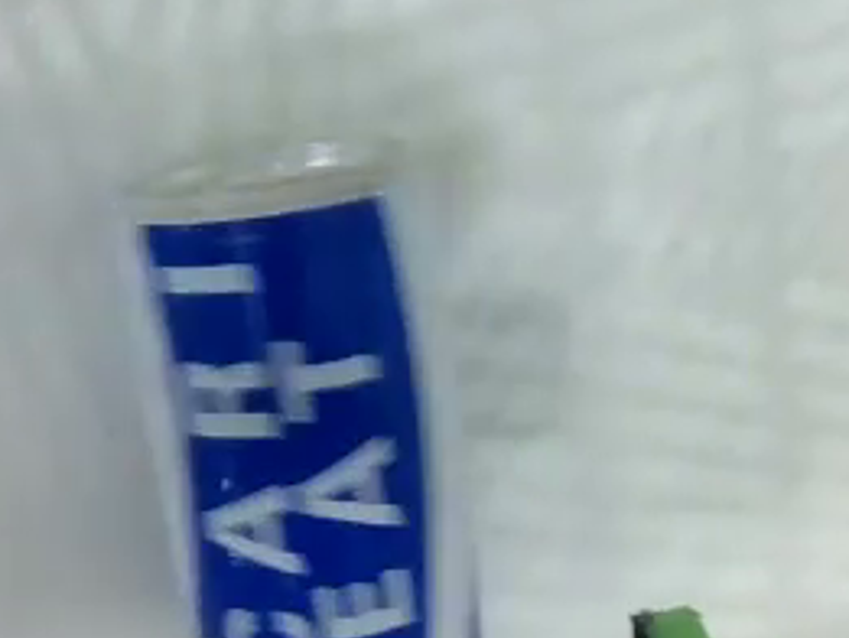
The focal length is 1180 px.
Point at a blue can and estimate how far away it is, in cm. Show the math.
Pixel: (330, 558)
Edge pixels: (189, 548), (453, 511)
Apparent size = √((453 − 189)² + (548 − 511)²) = 267 px
Real size ≈ 4.4 cm
Depth = focal length × real size ÷ apparent size = 1180 × 4.4 ÷ 267 = 19.4 cm
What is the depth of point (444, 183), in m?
0.22
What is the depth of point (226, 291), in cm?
17.6
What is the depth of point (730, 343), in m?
0.24
